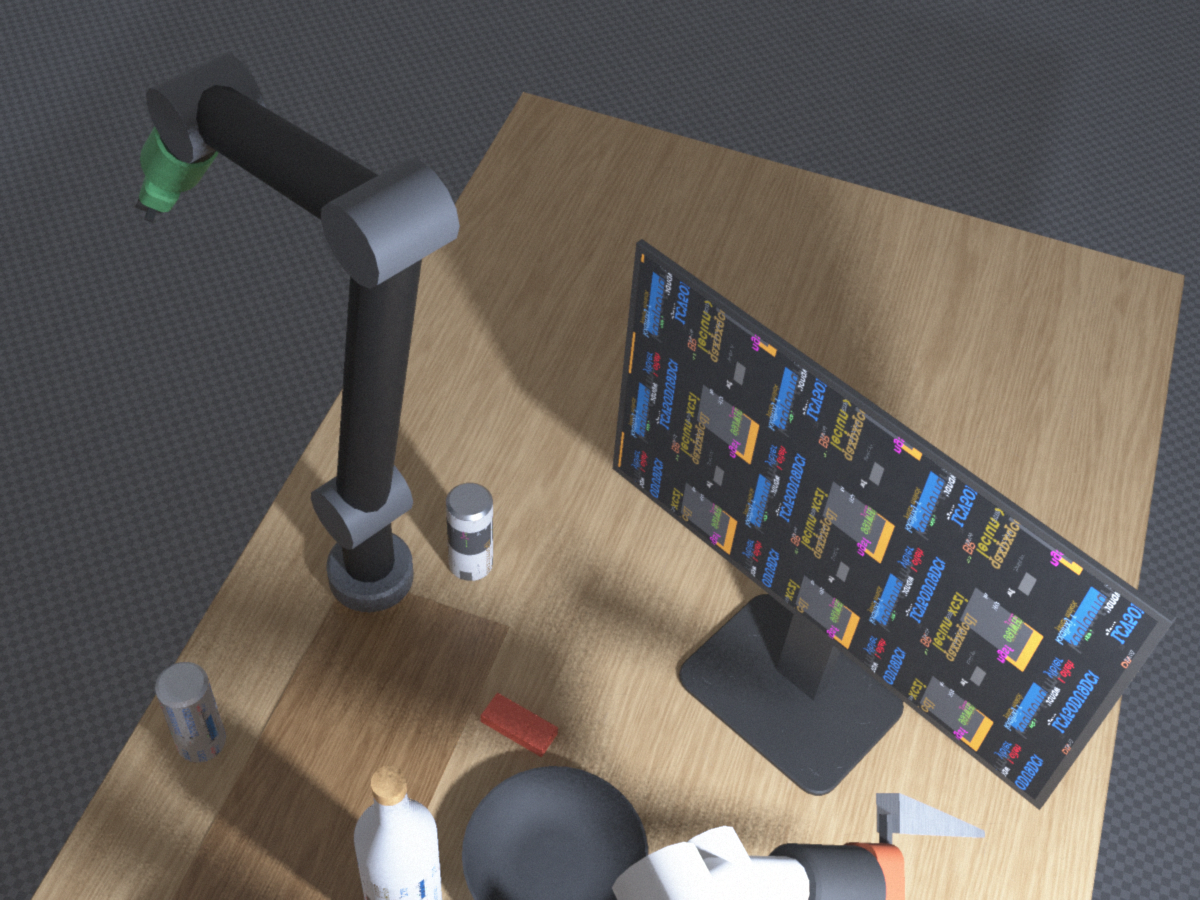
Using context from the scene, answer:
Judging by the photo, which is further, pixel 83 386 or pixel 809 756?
pixel 83 386

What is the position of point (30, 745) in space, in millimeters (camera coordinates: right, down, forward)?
(-1001, 519, 2600)

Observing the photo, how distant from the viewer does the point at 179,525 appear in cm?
289.7

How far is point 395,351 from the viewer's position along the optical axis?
4.343ft

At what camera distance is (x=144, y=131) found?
3.579 meters

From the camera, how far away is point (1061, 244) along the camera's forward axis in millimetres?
2171

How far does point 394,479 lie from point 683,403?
0.336 m

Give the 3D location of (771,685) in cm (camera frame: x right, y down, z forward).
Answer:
(19.6, 26.9, 168.8)

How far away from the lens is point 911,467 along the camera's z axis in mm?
1297

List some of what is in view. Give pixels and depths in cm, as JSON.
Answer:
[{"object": "bottle", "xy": [397, 843], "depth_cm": 132.7}, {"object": "monitor", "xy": [861, 559], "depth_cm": 143.3}]

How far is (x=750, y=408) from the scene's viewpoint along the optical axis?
55.97 inches

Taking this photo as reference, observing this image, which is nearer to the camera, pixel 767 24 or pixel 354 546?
pixel 354 546

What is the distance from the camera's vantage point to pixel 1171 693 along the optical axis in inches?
110.05

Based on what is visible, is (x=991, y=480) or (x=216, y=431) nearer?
(x=991, y=480)

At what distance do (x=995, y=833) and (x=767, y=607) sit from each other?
35.7 centimetres

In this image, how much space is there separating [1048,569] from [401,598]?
2.568 feet

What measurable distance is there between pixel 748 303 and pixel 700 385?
62.8 centimetres

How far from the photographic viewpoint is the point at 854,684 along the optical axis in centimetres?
169.5
